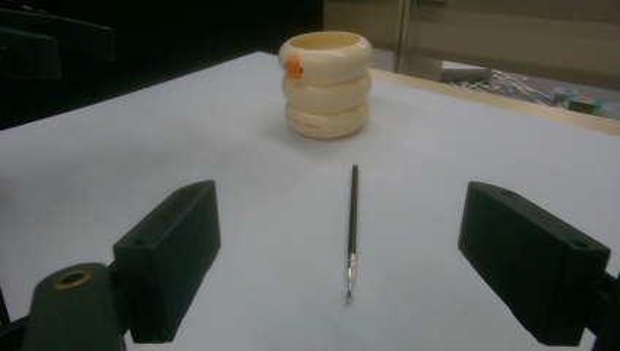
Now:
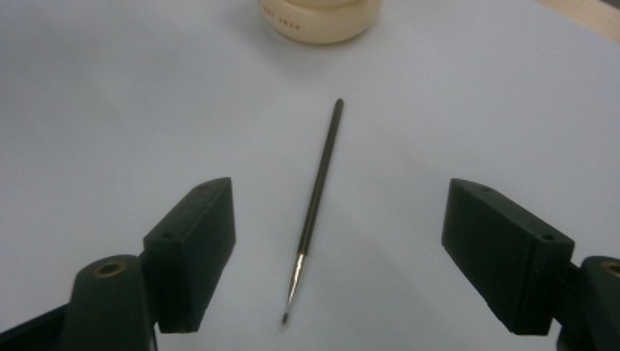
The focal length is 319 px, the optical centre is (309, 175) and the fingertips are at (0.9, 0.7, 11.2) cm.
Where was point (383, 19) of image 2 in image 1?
[373, 121]
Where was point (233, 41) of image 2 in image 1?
[270, 143]
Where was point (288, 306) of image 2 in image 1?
[350, 286]
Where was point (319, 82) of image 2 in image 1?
[335, 159]
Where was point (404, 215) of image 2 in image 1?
[424, 229]
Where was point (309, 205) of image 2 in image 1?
[349, 226]
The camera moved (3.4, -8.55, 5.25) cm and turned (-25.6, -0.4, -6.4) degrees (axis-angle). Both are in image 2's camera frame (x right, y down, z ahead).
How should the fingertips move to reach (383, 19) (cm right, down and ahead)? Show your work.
In image 1: (373, 121)
Lens distortion: small
Corrected for the turn = (373, 121) rotated by (25.6, 0.4, 6.4) degrees = (404, -40)
Disparity in y = -40 - 19 = -59 px
Pixels from centre = -40 - 175 = -215 px
Depth = (focal length * move down - pixels from centre * move ahead) / disparity = (319 * (-8.55) - (-215) * 5.25) / (-59) = (-2727.45 - (-1128.75)) / (-59) = -1598.7 / (-59) = 27.1 cm
Right of the camera = (x - centre x) * depth / focal length = (383 - 309) * 27.1 / 319 = 6.3 cm
Down from the camera = (y - centre y) * depth / focal length = (19 - 175) * 27.1 / 319 = -13.3 cm
From the fingertips = (right, down, depth) - fingertips = (6.3, -13.3, 27.1) - (0.9, 0.7, 11.2) = (5.4, -14.0, 15.9) cm
Would the fingertips close on that exact spot? no
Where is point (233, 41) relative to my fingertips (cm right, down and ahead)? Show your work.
In image 1: (270, 143)
Lens distortion: small
Corrected for the turn = (270, 143) rotated by (25.6, 0.4, 6.4) degrees = (279, -24)
Disparity in y = -24 - 41 = -65 px
Pixels from centre = -24 - 175 = -199 px
Depth = (focal length * move down - pixels from centre * move ahead) / disparity = (319 * (-8.55) - (-199) * 5.25) / (-65) = (-2727.45 - (-1044.75)) / (-65) = -1682.7 / (-65) = 25.9 cm
Right of the camera = (x - centre x) * depth / focal length = (233 - 309) * 25.9 / 319 = -6.2 cm
Down from the camera = (y - centre y) * depth / focal length = (41 - 175) * 25.9 / 319 = -10.9 cm
From the fingertips = (right, down, depth) - fingertips = (-6.2, -10.9, 25.9) - (0.9, 0.7, 11.2) = (-7.1, -11.6, 14.7) cm
Would the fingertips close on that exact spot? no
